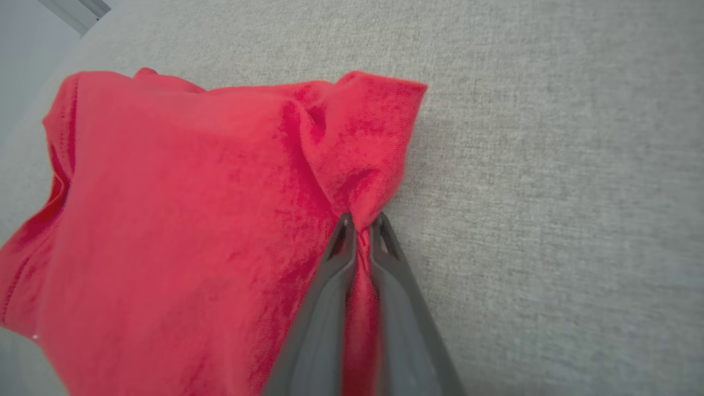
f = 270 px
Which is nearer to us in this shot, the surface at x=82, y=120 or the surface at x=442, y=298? the surface at x=442, y=298
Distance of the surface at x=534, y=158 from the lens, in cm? 9.7 cm
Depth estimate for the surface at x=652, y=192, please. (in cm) 8.2 cm
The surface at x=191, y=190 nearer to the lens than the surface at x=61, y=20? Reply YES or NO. YES
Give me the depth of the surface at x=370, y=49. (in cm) 14.3 cm
